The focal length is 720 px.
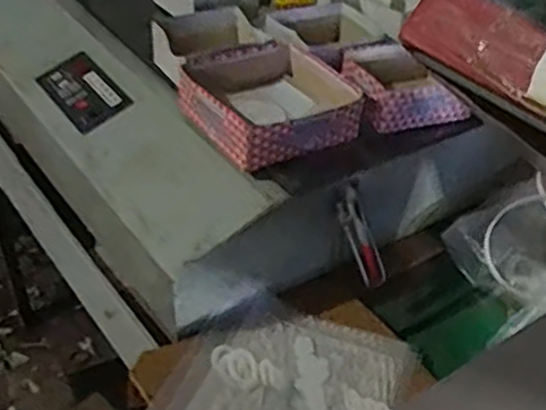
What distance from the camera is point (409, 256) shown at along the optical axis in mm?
971

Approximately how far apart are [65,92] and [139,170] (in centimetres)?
22.7

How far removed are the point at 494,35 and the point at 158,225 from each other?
55.4 cm

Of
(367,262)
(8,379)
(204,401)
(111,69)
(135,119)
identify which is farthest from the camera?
(8,379)

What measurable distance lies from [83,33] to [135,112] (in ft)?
0.807

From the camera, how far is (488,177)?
1024mm

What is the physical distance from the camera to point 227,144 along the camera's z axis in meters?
0.871

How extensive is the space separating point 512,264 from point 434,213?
5.49 inches

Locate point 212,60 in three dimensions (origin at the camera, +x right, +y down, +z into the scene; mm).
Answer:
(-74, -181, 930)

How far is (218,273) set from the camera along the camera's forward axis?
0.833 m

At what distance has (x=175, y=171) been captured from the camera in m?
0.887

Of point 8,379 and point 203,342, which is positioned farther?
point 8,379

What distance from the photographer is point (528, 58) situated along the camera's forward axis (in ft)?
1.150

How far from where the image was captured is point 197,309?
0.843 meters

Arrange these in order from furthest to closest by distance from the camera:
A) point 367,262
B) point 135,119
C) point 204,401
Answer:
point 135,119, point 367,262, point 204,401

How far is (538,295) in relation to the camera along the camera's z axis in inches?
34.25

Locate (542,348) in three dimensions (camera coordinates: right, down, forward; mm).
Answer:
(272, 145, 696)

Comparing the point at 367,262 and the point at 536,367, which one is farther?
the point at 367,262

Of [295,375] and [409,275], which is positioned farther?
[409,275]

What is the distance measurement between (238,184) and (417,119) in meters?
0.262

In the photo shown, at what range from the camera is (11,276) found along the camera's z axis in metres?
2.248

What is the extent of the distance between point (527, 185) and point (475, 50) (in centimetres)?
68.9

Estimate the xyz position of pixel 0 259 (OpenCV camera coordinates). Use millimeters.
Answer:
(-793, 164, 2220)
